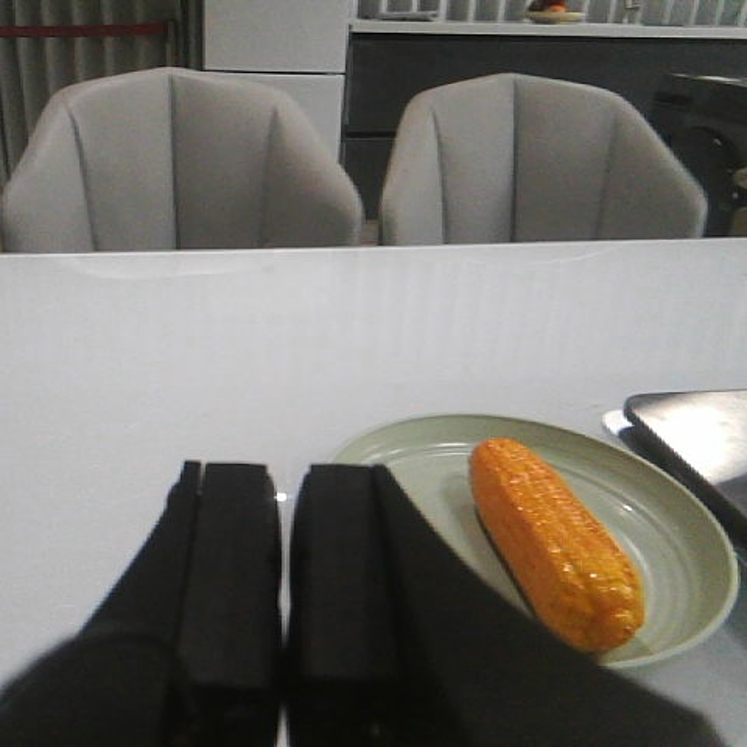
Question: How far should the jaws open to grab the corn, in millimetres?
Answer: About 45 millimetres

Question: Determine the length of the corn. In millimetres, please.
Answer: About 122 millimetres

